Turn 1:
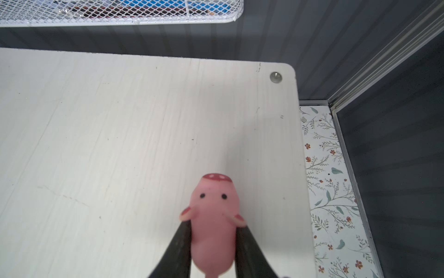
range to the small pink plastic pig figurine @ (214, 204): 3.3 inches
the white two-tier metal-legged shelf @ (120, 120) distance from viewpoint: 5.8 inches
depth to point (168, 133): 5.6 inches
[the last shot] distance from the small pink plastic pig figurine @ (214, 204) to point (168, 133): 3.2 inches
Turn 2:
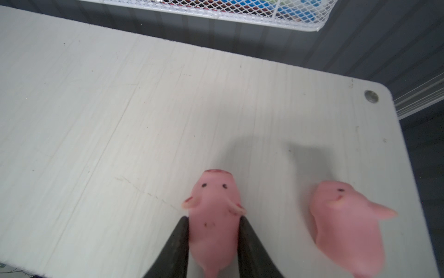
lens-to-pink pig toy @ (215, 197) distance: 3.1 inches
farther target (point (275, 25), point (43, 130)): point (275, 25)
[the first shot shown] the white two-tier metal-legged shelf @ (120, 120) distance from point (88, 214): 3.0 inches
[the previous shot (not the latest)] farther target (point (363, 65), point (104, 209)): point (363, 65)
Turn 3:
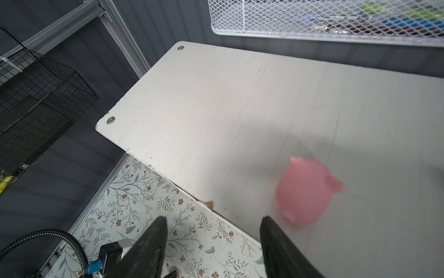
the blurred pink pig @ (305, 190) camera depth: 3.9 inches
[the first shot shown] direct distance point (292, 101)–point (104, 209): 7.2 inches
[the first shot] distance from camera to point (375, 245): 16.5 inches
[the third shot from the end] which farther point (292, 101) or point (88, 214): point (292, 101)
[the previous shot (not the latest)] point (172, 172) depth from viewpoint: 4.6 inches
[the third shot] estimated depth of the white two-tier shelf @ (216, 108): 7.2 inches
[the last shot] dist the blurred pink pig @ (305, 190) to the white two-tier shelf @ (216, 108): 4.6 inches
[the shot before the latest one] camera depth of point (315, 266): 3.8 inches
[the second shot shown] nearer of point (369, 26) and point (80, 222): point (80, 222)
